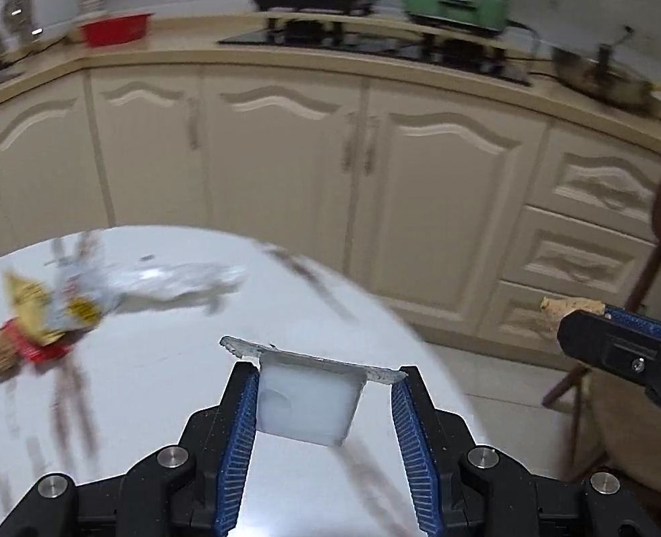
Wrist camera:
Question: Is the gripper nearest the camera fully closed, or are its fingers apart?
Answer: The gripper's fingers are apart, with a white container between them.

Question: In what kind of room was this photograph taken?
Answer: A kitchen

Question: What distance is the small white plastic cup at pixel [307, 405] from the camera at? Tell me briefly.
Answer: Estimated at 13.0 centimeters.

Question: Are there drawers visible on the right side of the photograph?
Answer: Yes, there are.

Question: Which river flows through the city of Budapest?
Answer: The Danube

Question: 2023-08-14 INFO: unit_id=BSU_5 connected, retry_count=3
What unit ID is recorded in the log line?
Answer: BSU_5

